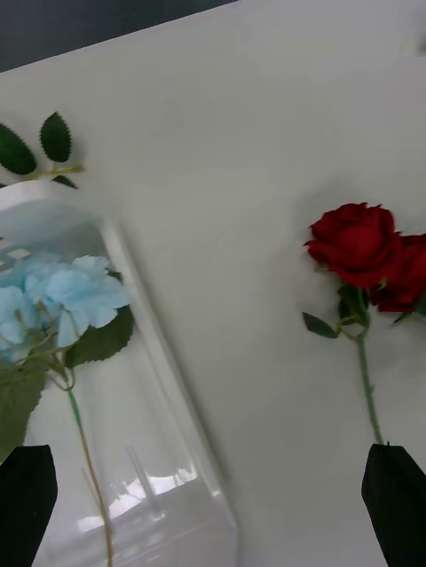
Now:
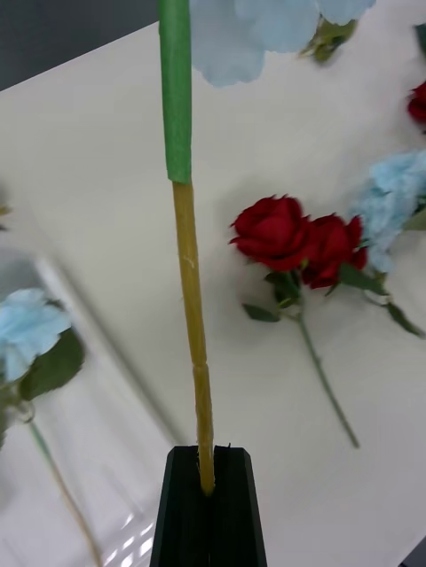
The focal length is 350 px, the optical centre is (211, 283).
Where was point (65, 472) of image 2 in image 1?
[91, 445]
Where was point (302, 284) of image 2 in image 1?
[370, 304]
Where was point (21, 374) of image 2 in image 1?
[71, 342]
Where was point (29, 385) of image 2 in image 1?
[73, 354]
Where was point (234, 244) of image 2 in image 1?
[307, 248]
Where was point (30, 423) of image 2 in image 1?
[69, 391]
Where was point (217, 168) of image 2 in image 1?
[304, 163]
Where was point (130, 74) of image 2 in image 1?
[232, 47]
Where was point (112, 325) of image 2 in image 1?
[164, 307]
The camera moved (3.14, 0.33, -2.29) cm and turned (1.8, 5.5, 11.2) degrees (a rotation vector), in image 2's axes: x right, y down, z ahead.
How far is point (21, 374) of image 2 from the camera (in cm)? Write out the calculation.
Same point in image 1: (71, 342)
Lens distortion: small
Corrected for the turn = (71, 342) rotated by (-1.8, -5.5, -11.2) degrees = (46, 387)
Disparity in x = 46 − 21 = 25 px
Pixels from centre = 46 − 211 = -165 px
Depth = (focal length × move right − pixels from centre × move ahead) / disparity = (350 × 3.14 − (-165) × (-2.29)) / 25 = (1099 − 377.85) / 25 = 721.15 / 25 = 28.8 cm
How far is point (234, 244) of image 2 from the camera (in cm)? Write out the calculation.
Same point in image 1: (307, 248)
Lens distortion: small
Corrected for the turn = (307, 248) rotated by (-1.8, -5.5, -11.2) degrees = (264, 245)
Disparity in x = 264 − 234 = 30 px
Pixels from centre = 264 − 211 = 53 px
Depth = (focal length × move right − pixels from centre × move ahead) / disparity = (350 × 3.14 − 53 × (-2.29)) / 30 = (1099 − (-121.37)) / 30 = 1220.37 / 30 = 40.7 cm
